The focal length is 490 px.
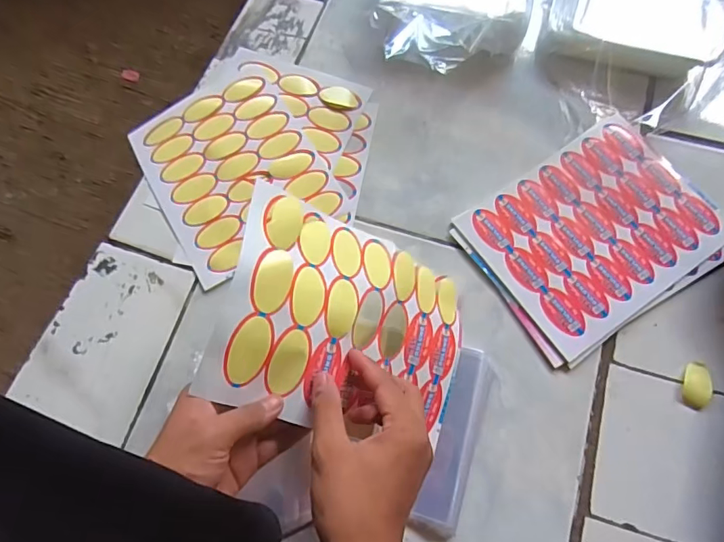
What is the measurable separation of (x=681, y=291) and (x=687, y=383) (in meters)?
0.089

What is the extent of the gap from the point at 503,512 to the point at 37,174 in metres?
1.109

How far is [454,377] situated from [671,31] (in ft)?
1.479

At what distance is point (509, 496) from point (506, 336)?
14.1 cm

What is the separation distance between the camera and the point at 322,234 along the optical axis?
398 mm

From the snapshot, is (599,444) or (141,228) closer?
(599,444)

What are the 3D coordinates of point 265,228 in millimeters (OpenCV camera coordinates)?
(-72, -32, 363)

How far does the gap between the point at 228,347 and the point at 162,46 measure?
42.94 inches

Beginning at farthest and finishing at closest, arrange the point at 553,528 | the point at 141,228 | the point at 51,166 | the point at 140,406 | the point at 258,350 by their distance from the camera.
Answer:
the point at 51,166 → the point at 141,228 → the point at 140,406 → the point at 553,528 → the point at 258,350

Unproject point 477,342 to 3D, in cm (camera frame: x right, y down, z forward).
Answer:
(11.1, 6.9, 47.1)

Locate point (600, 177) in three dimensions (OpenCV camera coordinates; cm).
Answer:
(25.4, -10.0, 51.9)

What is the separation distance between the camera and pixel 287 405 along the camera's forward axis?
0.345 meters

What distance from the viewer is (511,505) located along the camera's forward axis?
42.4 centimetres

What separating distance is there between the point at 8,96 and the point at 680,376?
1.396 m

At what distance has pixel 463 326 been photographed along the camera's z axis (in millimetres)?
476

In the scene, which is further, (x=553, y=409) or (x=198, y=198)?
(x=198, y=198)

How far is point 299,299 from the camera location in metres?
0.356

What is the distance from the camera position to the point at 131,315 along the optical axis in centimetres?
49.0

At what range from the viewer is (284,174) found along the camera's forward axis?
1.760 ft

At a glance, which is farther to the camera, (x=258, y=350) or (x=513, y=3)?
(x=513, y=3)

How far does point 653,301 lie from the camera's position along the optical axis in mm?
476

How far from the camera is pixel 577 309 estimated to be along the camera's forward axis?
470 mm

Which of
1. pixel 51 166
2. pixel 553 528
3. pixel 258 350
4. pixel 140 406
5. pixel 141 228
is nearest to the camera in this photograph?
pixel 258 350
